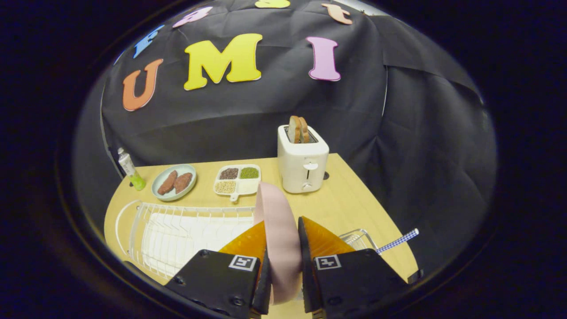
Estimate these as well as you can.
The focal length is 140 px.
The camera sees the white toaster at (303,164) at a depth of 37.1 cm.
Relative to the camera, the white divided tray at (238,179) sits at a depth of 47.3 cm.
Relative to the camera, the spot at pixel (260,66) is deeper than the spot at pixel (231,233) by 15.9 cm.
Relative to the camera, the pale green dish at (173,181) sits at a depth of 41.6 cm.
